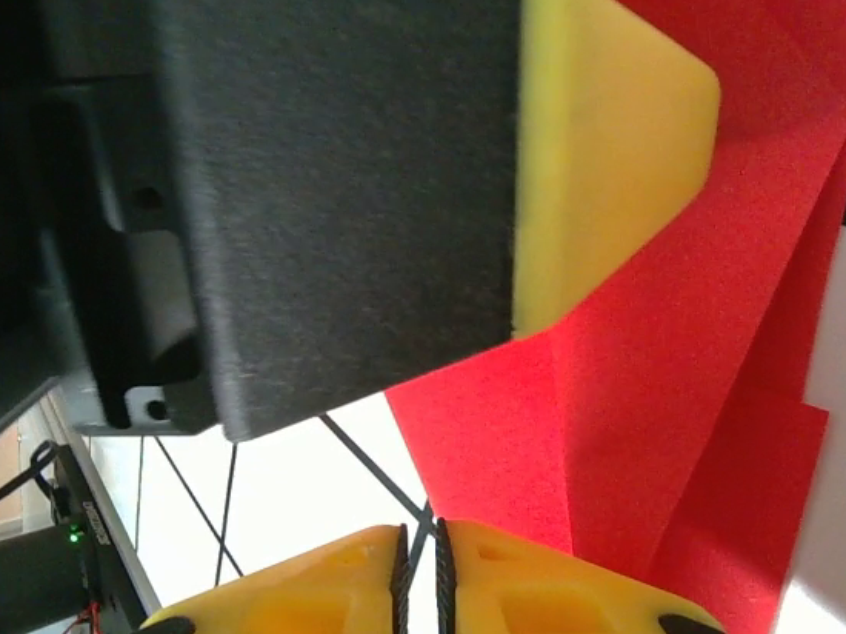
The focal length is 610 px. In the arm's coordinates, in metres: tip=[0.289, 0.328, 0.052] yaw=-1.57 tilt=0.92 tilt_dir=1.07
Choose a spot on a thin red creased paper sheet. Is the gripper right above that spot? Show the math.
Thin red creased paper sheet: pixel (642, 437)
Where the gripper would land: (575, 493)
Offset right in the picture ≈ 0.014 m
Offset up in the picture ≈ 0.014 m
Picture right, in the arm's axes = (cos(yaw), sin(yaw)) = (cos(-1.57), sin(-1.57)) = (0.001, -1.000)
Picture up, in the arm's axes = (-sin(yaw), cos(yaw)) = (1.000, 0.001)
Move = offset right × picture right + offset up × picture up = 0.014 × (0.001, -1.000) + 0.014 × (1.000, 0.001) = (0.014, -0.014) m
Goal = tip + move = (0.289, 0.328) + (0.014, -0.014) = (0.303, 0.314) m
Distance to move = √(0.014² + (-0.014)²) = 0.01980 m
Lined up (within 0.02 m)? 0.01980 < 0.02, so yes
